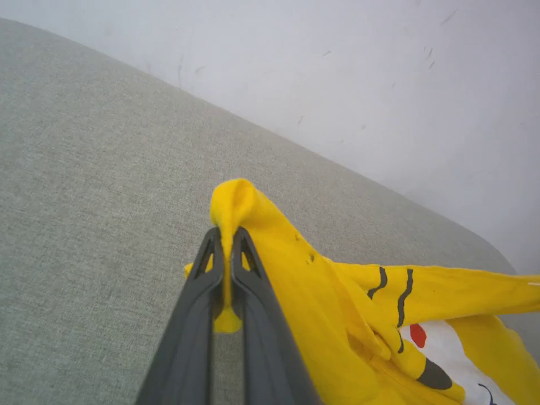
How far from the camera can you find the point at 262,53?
0.521 meters

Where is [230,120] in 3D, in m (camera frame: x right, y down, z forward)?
(-0.058, -0.119, 0.400)

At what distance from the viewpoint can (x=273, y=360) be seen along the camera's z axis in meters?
0.058

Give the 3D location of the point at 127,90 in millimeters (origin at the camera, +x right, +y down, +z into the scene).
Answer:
(-176, -139, 327)

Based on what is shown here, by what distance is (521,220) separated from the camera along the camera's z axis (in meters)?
0.793

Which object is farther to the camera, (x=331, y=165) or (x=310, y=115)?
(x=310, y=115)

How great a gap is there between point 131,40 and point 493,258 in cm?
78.8

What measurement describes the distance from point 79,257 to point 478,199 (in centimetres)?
87.4

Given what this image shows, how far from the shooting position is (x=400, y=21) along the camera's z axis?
0.491 metres

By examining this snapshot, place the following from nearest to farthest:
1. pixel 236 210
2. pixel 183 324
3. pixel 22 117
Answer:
pixel 183 324
pixel 236 210
pixel 22 117

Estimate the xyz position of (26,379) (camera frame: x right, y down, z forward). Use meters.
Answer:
(-0.129, 0.094, 0.123)

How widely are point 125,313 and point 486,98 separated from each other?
0.713 metres

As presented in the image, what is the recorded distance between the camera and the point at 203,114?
0.375 metres

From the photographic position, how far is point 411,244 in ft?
1.314

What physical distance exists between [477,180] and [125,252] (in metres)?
0.801

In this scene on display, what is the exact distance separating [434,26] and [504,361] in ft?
1.668

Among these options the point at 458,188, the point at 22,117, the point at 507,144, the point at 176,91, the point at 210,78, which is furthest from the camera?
the point at 458,188

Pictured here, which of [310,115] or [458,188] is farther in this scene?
[458,188]

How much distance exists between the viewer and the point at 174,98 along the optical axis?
0.368 metres

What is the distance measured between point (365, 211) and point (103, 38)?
0.566 meters

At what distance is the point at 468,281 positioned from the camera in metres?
0.277

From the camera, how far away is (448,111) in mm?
594
